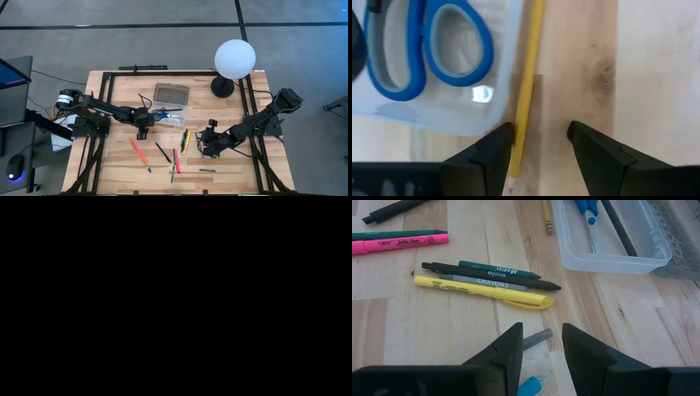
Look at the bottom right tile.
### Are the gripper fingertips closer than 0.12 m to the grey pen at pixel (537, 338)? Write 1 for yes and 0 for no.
1

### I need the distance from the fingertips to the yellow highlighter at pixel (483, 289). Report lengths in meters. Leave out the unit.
0.089

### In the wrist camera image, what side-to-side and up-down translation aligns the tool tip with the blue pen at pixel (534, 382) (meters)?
left 0.004, down 0.062

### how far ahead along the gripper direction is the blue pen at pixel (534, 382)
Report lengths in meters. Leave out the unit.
0.019

